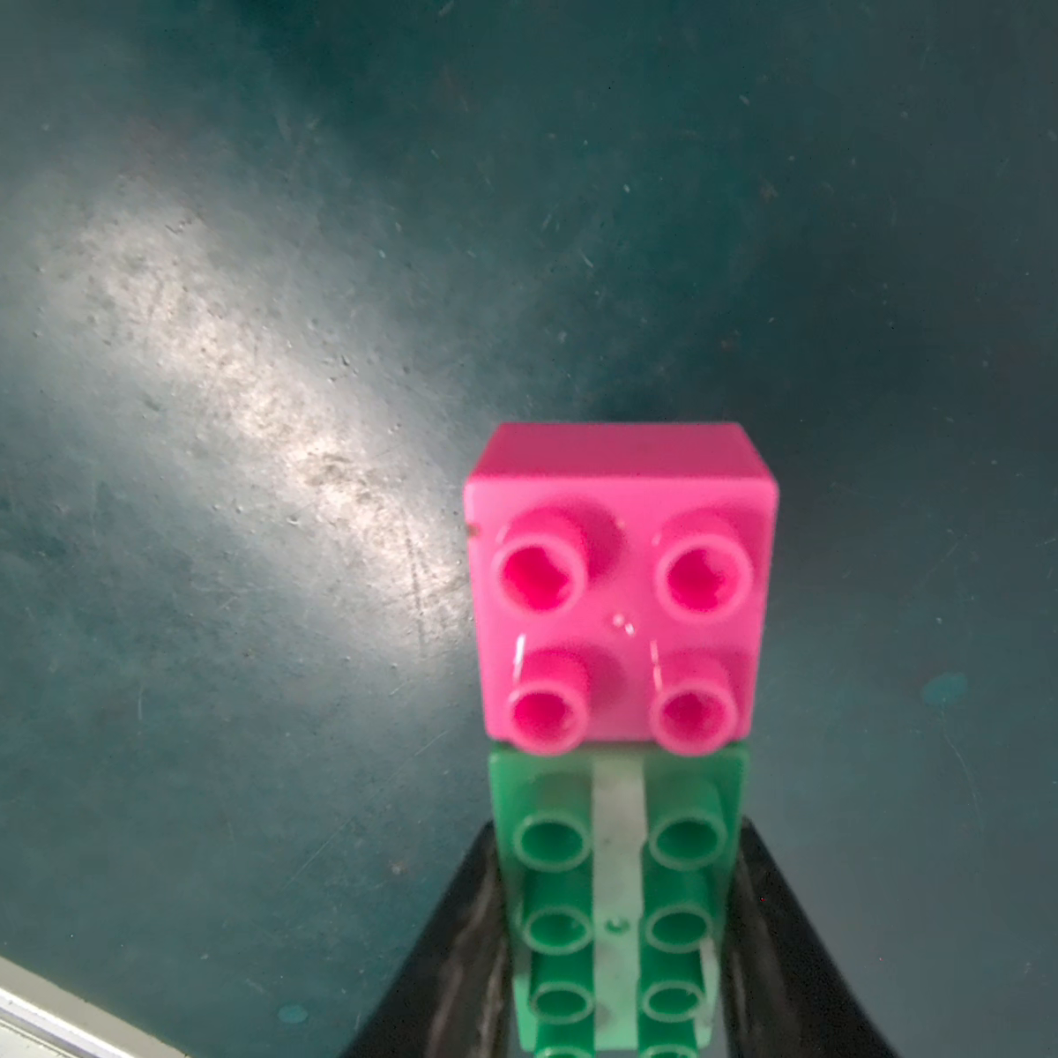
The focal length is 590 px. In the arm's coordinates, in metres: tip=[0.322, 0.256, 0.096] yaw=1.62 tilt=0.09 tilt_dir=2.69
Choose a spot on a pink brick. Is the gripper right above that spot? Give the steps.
Pink brick: pixel (620, 587)
Going straight down, the gripper lands at: (602, 858)
Offset right in the picture ≈ 0.000 m
Offset up in the picture ≈ 0.050 m
Picture right, in the arm's axes = (cos(yaw), sin(yaw)) = (cos(1.62), sin(1.62)) = (-0.049, 0.999)
Picture up, in the arm's axes = (-sin(yaw), cos(yaw)) = (-0.999, -0.049)
Move = offset right × picture right + offset up × picture up = 0.000 × (-0.049, 0.999) + 0.050 × (-0.999, -0.049) = (-0.050, -0.002) m
Target = tip + move = (0.322, 0.256) + (-0.050, -0.002) = (0.272, 0.254) m
Distance to move = √((-0.050)² + (-0.002)²) = 0.050 m
Lined up (within 0.02 m)? 0.050 ≥ 0.02, so no
